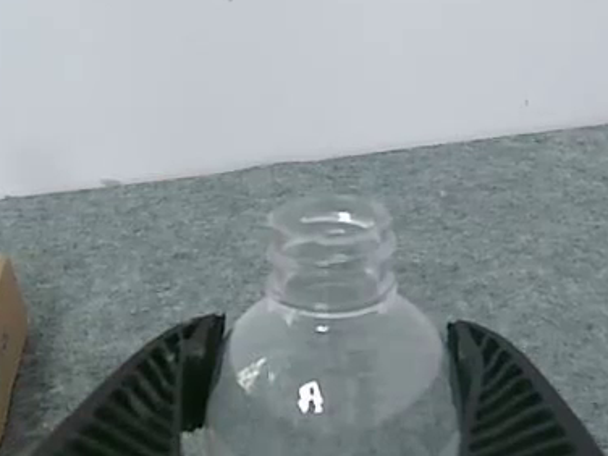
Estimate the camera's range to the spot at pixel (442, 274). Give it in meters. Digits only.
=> 0.429
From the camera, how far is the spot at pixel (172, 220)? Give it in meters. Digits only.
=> 0.491
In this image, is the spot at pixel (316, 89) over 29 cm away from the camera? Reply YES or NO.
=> YES.
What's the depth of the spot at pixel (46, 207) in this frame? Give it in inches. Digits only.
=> 20.1
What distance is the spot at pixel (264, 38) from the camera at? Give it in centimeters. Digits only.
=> 49.2
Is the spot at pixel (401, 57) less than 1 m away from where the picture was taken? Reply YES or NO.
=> YES.
